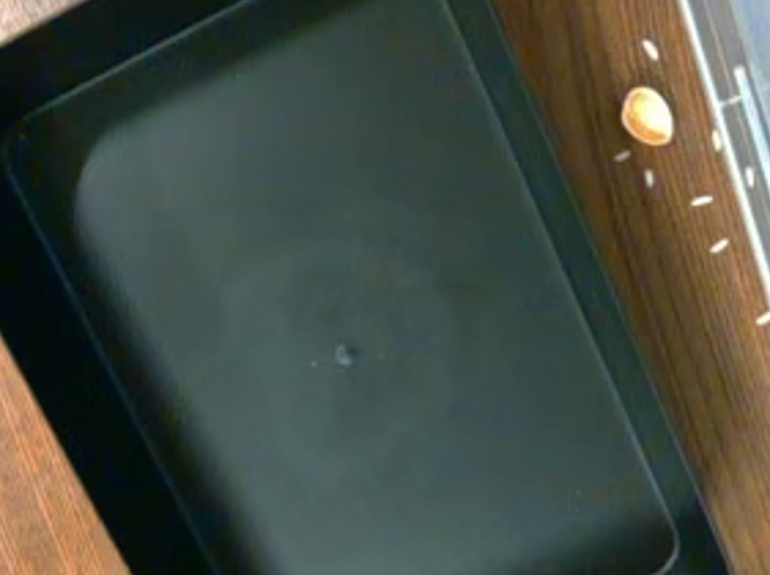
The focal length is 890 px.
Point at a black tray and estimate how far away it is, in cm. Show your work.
Pixel: (242, 173)
Edge pixels: (68, 452), (585, 230)
Apparent span = √((585 - 68)² + (452 - 230)²) = 563 px
Real span ≈ 19.3 cm
Distance from the camera = focal length · real span / apparent span = 890 · 19.3 / 563 = 30.5 cm
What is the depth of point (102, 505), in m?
0.303
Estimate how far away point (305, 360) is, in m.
0.325
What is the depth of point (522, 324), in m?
0.319
